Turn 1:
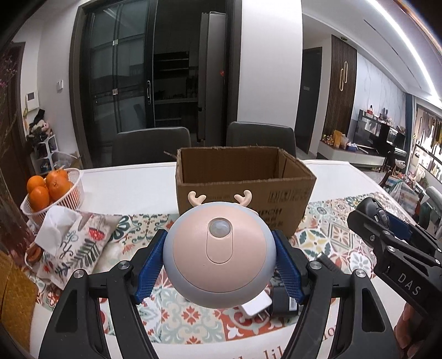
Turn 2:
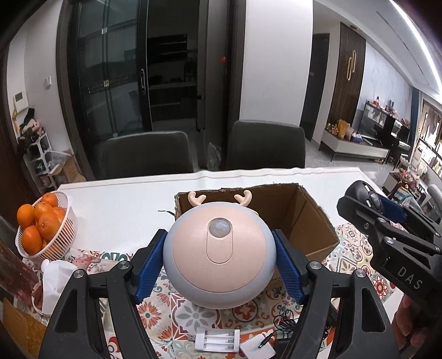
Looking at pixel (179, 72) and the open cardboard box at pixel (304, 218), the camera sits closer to the open cardboard box at pixel (304, 218).
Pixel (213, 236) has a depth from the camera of 8.7 centimetres.
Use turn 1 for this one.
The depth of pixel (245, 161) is 36.7 centimetres.
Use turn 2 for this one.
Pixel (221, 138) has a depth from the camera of 160.7 centimetres.
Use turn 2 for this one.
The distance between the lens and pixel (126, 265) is 7.0 centimetres.
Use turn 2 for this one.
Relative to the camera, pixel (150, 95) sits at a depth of 258.0 centimetres.
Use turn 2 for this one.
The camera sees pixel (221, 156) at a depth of 173.2 centimetres.
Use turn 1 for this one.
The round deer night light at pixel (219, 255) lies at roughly 8.1 centimetres from the camera.
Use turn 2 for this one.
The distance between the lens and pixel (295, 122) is 135.1 centimetres.
